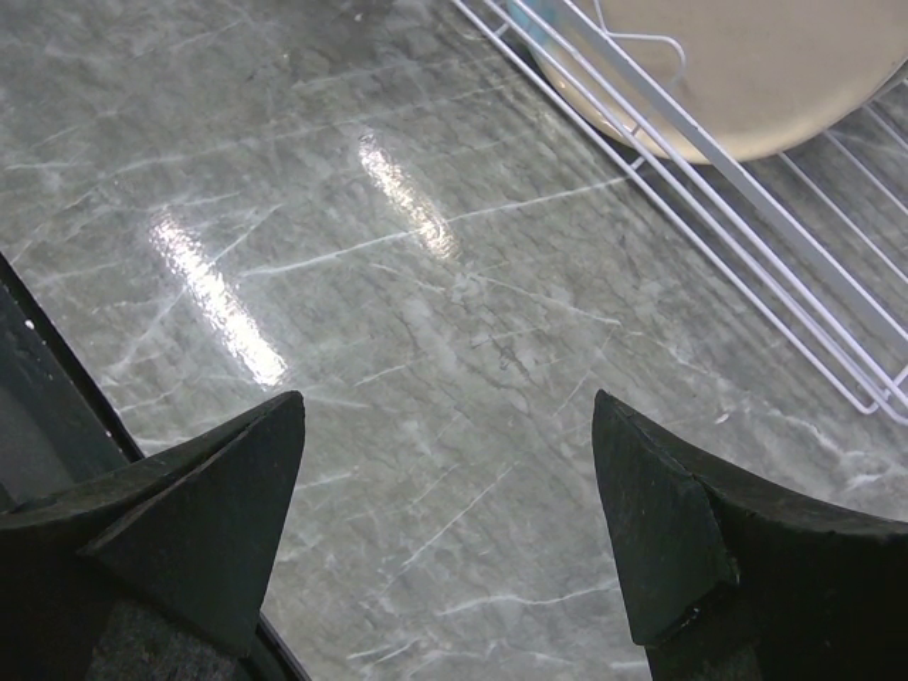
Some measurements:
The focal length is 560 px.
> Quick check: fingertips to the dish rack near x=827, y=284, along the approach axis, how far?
approximately 162mm
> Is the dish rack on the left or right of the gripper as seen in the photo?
right
